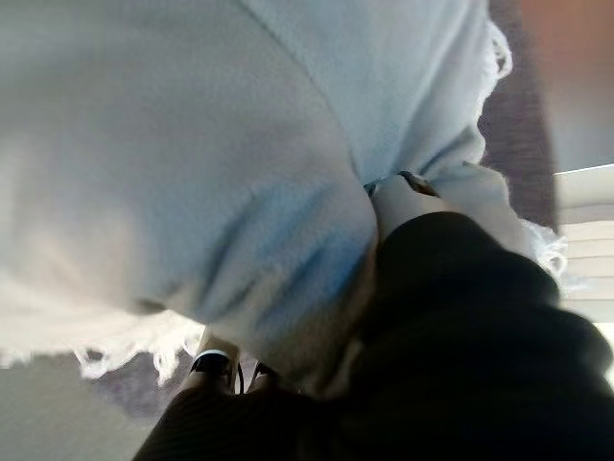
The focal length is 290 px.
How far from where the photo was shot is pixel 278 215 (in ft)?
0.19

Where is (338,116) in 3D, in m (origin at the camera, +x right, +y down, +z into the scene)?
(0.009, -0.031, 0.078)

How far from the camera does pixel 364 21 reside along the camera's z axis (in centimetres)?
7.6

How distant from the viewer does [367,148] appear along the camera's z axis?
0.281ft

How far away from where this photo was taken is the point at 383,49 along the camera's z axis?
82mm

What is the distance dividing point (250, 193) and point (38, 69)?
0.140 feet

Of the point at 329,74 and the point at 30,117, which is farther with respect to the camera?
the point at 329,74

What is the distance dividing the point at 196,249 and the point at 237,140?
0.076ft

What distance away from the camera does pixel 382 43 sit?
81 millimetres

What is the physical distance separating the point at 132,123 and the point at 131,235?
0.02 m

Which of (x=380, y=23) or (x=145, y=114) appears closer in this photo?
(x=145, y=114)

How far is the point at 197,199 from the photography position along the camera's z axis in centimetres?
5.6

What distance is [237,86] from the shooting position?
0.06 m

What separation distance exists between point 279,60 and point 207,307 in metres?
0.06

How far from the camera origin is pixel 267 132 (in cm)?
6.1

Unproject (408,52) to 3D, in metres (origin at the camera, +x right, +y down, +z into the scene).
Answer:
(0.030, -0.053, 0.085)

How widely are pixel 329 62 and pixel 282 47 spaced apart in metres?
0.01

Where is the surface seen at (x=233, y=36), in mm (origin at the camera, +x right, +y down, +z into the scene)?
(-15, -41, 61)

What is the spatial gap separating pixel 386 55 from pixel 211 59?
0.164 ft

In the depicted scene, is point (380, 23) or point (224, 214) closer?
point (224, 214)

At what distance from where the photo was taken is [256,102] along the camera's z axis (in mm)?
62
